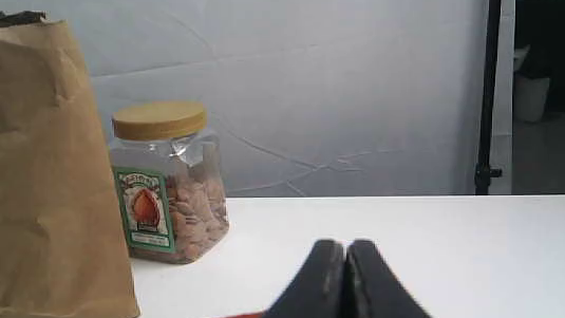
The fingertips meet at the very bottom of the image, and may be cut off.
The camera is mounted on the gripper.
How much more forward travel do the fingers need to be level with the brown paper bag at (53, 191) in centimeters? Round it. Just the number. 25
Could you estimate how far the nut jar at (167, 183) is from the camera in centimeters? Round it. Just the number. 52
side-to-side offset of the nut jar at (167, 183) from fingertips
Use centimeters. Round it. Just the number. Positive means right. -17
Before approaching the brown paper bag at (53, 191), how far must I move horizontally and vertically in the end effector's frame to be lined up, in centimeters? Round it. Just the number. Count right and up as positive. -20, -8
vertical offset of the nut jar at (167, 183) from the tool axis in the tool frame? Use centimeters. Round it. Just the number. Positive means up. -13
